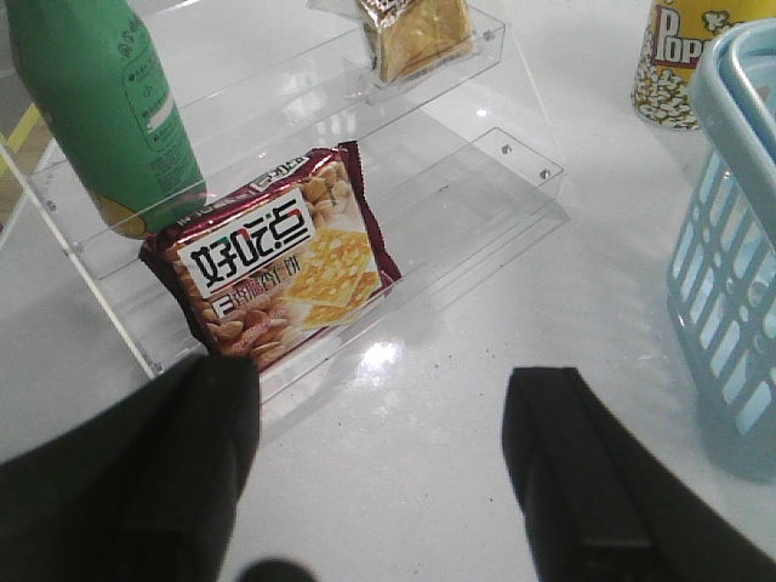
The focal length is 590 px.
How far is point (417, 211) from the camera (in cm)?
51.5
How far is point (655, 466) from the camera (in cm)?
8.4
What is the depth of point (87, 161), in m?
0.321
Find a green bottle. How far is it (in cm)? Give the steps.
Position in the image: (87, 63)
Edges: (52, 132), (161, 70)
Size in pixels = sqrt((161 - 52)^2 + (132 - 70)^2) = 125 px
True size ≈ 6.4 cm
Depth = focal length * true size / size in pixels = 590 * 6.4 / 125 = 30.2 cm
